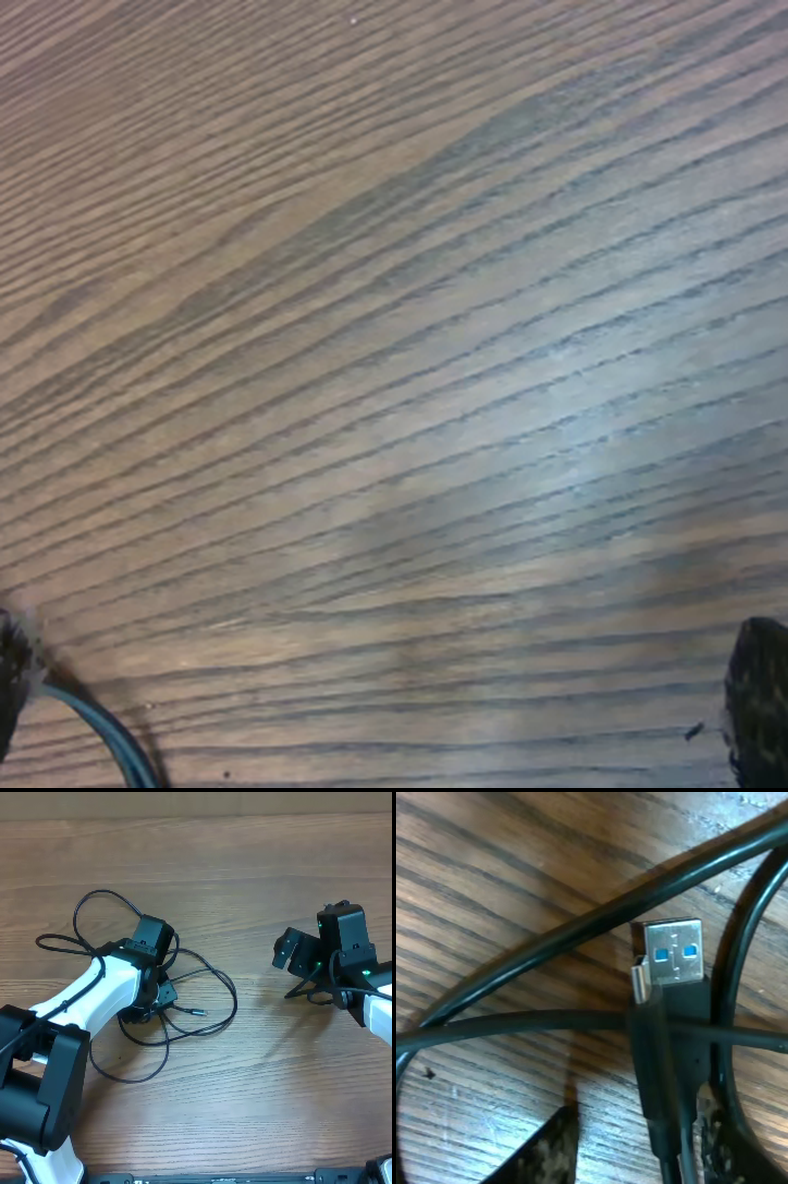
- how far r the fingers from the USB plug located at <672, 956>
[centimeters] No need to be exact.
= 5
